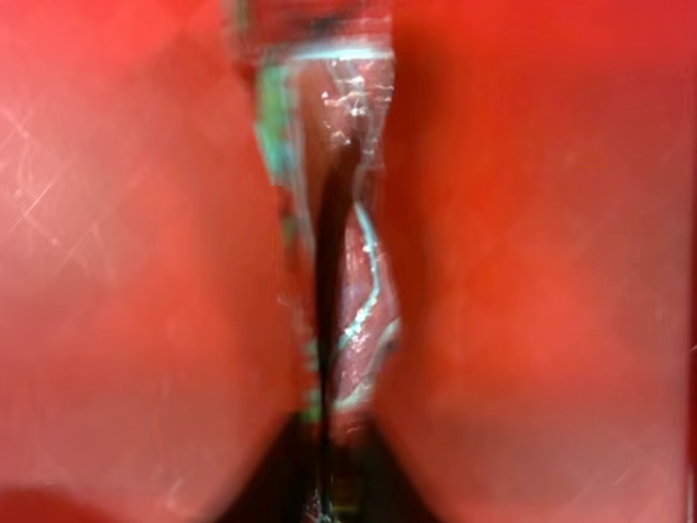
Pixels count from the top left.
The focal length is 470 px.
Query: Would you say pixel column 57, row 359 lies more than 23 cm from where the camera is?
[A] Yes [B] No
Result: [B] No
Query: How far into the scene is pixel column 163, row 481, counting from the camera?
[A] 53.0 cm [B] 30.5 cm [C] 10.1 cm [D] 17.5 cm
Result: [C] 10.1 cm
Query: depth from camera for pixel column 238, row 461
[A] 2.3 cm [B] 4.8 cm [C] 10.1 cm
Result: [C] 10.1 cm
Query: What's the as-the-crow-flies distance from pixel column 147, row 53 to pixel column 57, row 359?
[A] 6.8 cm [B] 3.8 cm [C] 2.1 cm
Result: [A] 6.8 cm
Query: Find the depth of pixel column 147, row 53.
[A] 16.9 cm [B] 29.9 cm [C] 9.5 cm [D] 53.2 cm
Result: [C] 9.5 cm
